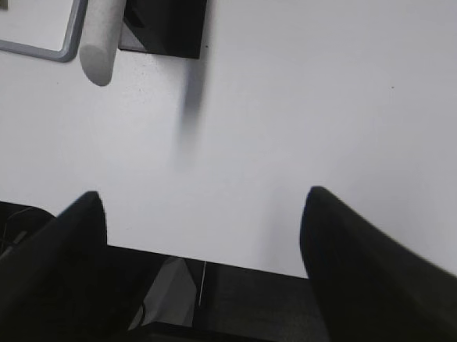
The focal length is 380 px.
[request] What would it take, sideways and vertically, for the arm to point at the stand located at (166, 11)? Use cm. Leave out the unit. Count left and down as positive.
[reply] (+2.8, -3.7)
[request] How far forward must the end effector still travel before its fingertips come level with the stand located at (166, 11)? Use cm. Leave out the unit.
[reply] 25.3
